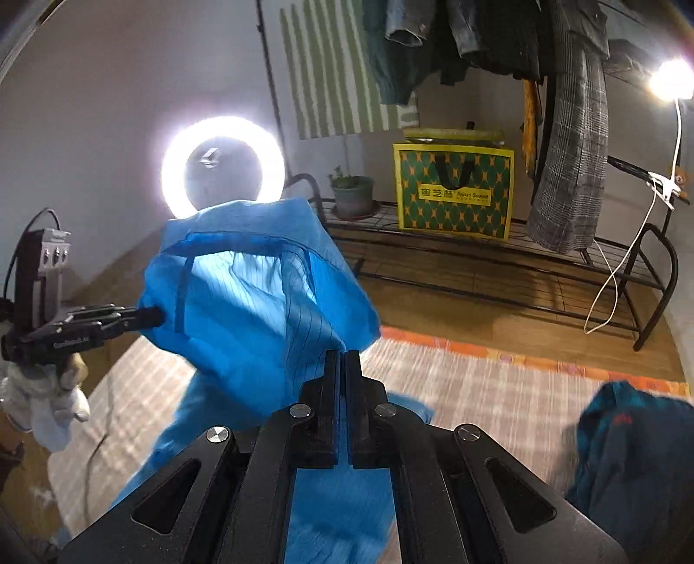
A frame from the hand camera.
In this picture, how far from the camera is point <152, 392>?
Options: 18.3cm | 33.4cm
33.4cm
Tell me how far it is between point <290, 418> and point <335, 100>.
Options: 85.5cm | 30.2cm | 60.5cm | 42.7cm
85.5cm
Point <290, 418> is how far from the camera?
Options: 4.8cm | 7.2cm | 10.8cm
7.2cm
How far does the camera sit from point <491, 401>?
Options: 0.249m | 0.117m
0.249m
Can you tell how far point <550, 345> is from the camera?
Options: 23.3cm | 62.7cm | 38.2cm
62.7cm
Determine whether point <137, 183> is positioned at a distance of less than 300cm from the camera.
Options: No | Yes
Yes
